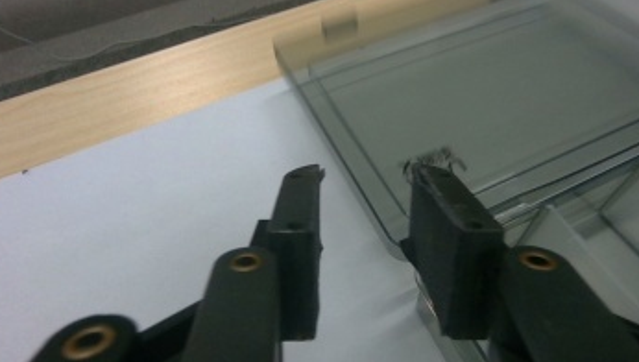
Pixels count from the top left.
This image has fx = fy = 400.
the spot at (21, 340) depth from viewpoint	16.0 centimeters
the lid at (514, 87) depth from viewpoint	21.7 centimeters
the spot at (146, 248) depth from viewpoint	18.0 centimeters
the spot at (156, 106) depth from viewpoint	26.3 centimeters
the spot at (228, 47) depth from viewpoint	29.4 centimeters
